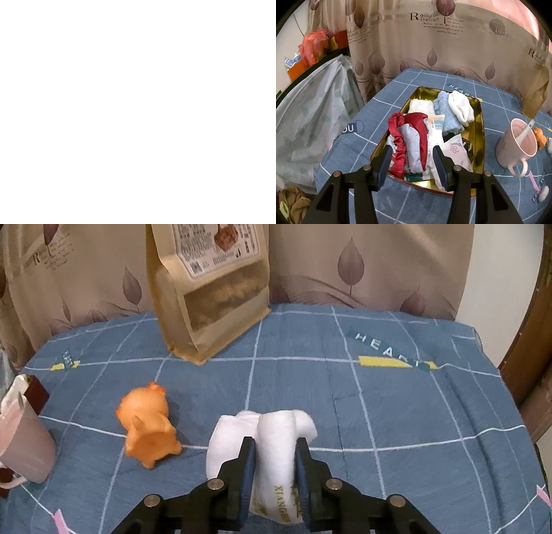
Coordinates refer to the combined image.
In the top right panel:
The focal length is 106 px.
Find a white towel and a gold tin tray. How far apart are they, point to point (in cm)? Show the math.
White towel: pixel (422, 105), depth ≈ 23.4 cm
Gold tin tray: pixel (479, 138), depth ≈ 18.4 cm
Gap across the image ≈ 13.6 cm
Depth gap = 23.4 − 18.4 = 5.0 cm
Straight-line distance = √(gap across the image² + depth gap²) = √(13.6² + 5.0²) = 14.5 cm
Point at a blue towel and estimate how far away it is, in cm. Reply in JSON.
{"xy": [445, 113], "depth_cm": 21.3}
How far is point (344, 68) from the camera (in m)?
0.490
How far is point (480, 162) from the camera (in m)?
0.140
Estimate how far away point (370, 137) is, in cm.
23.3
